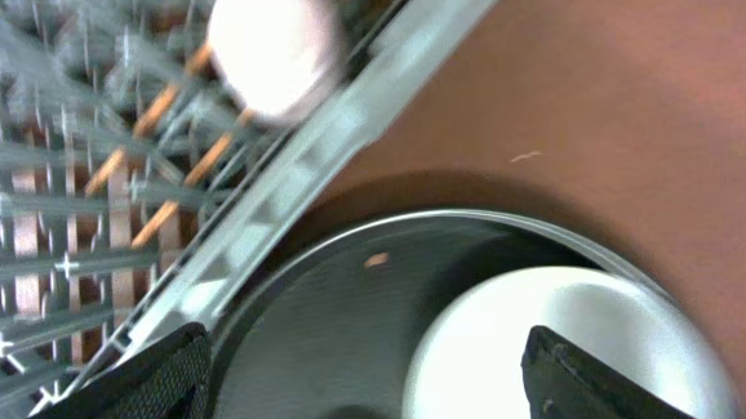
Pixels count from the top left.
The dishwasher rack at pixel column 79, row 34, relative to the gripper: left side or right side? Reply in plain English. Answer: Left.
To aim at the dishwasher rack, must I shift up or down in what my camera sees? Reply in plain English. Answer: Should be up.
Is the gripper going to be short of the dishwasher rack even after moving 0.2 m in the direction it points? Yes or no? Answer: Yes
